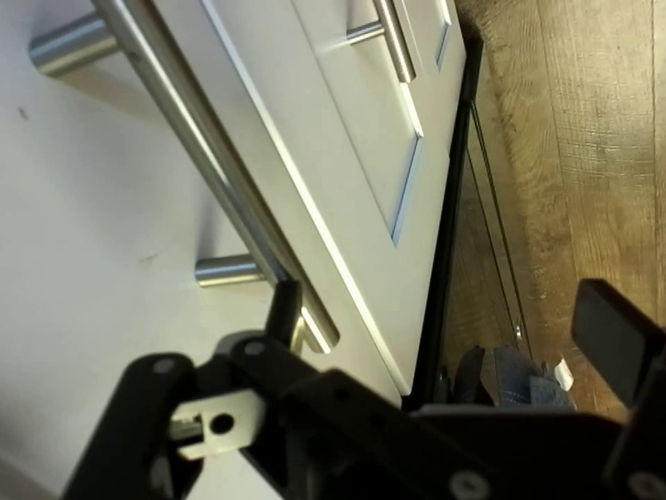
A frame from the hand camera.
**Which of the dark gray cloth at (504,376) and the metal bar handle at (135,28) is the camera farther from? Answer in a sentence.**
Of the dark gray cloth at (504,376) and the metal bar handle at (135,28), the more distant from the viewpoint is the dark gray cloth.

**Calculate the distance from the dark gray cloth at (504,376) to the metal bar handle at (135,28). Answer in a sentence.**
From the dark gray cloth at (504,376) to the metal bar handle at (135,28) it is 498 mm.

